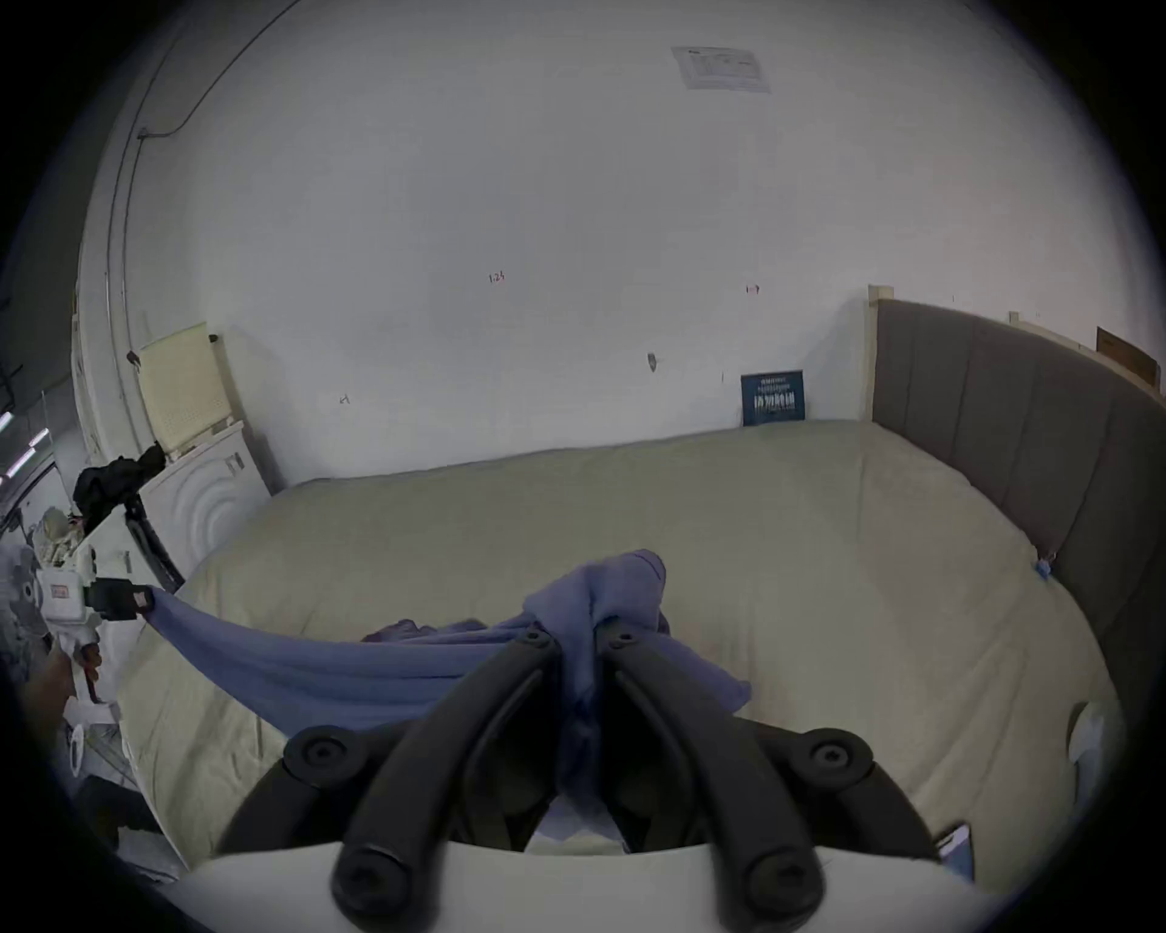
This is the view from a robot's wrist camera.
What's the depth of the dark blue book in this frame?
Roughly 804 mm.

